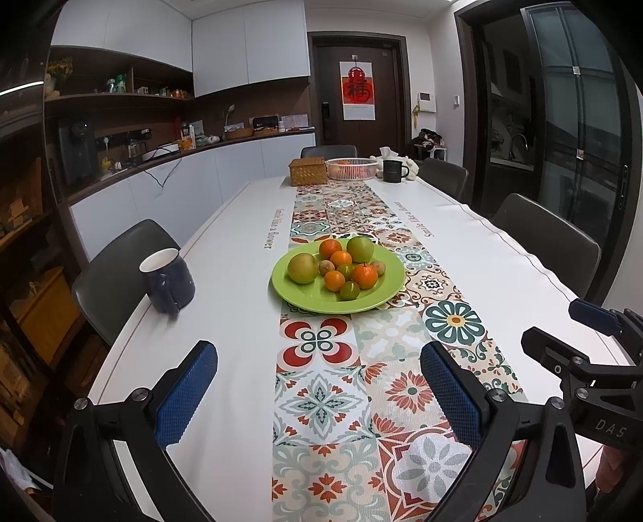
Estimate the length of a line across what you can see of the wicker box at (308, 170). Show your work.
True size ≈ 15.2 cm
Edge pixels: (290, 173), (326, 169)
Size in the image = sqrt((326 - 290)^2 + (173 - 169)^2) = 36 px
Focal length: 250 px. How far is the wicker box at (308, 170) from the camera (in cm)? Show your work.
Depth = focal length * true size / size in the image = 250 * 15.2 / 36 = 105.6 cm
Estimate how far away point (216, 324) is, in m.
0.34
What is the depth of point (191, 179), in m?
1.45
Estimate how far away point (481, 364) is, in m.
0.24
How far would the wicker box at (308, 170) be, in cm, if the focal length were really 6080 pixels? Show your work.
Depth = focal length * true size / size in the image = 6080 * 15.2 / 36 = 2567.1 cm
